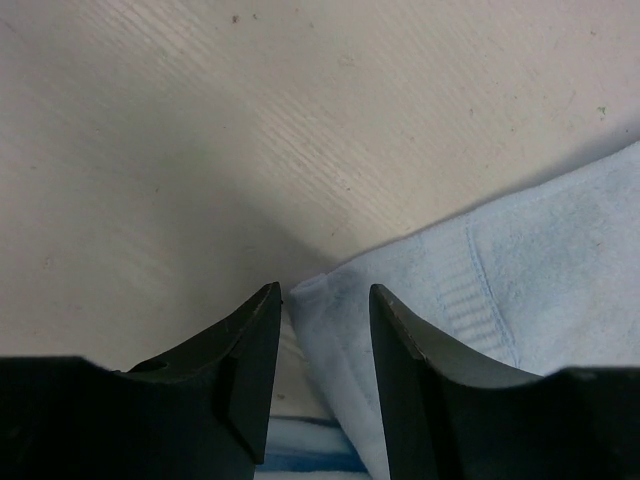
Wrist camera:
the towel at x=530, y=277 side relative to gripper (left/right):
right
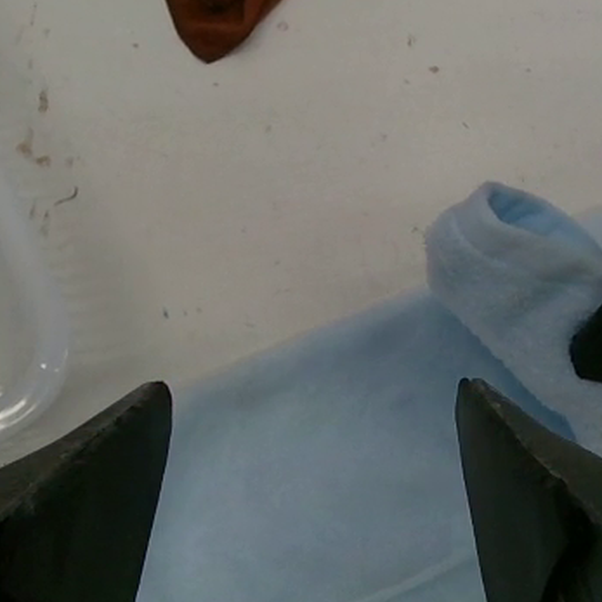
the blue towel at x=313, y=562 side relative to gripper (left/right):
left
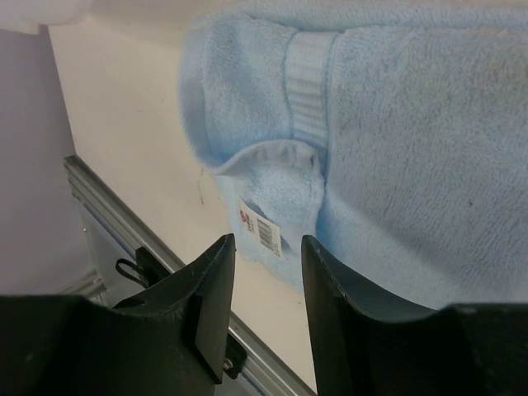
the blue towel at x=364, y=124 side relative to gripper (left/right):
right
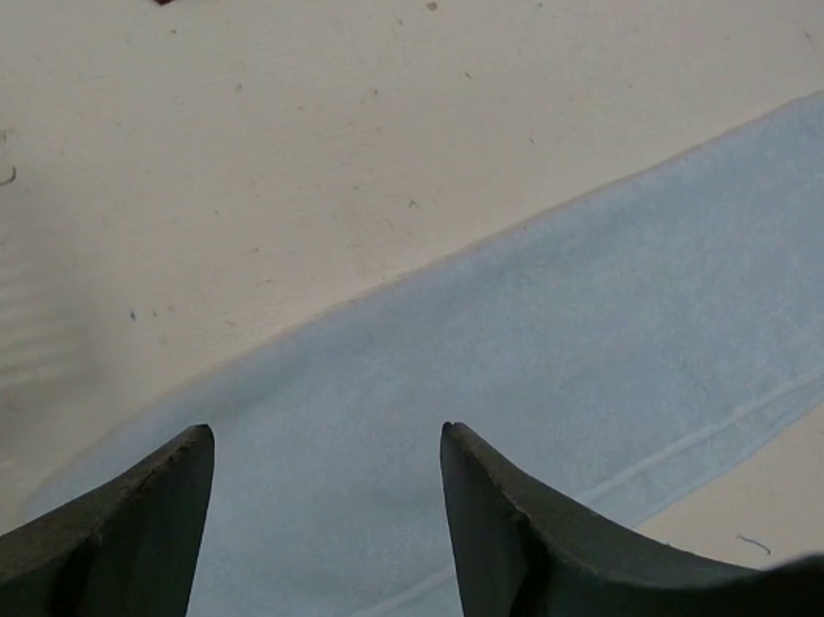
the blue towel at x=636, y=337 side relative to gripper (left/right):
right
